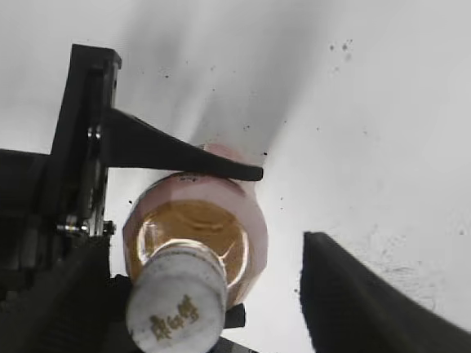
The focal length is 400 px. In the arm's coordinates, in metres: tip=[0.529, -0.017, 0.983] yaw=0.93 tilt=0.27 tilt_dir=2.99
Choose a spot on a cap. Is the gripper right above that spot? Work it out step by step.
Cap: pixel (178, 305)
Going straight down, the gripper lands at: (209, 257)
Offset right in the image ≈ -0.008 m
Offset up in the image ≈ -0.011 m
Image right, in the arm's axes = (cos(yaw), sin(yaw)) = (cos(0.93), sin(0.93)) = (0.598, 0.802)
Image up, in the arm's axes = (-sin(yaw), cos(yaw)) = (-0.802, 0.598)
Move = offset right * image right + offset up * image up = -0.008 * (0.598, 0.802) + (-0.011) * (-0.802, 0.598) = (0.004, -0.013) m
Target = tip + move = (0.529, -0.017) + (0.004, -0.013) = (0.533, -0.030) m
Distance to move = sqrt(0.004^2 + (-0.013)^2) = 0.014 m
Lined up (within 0.02 m)? 0.014 < 0.02, so yes
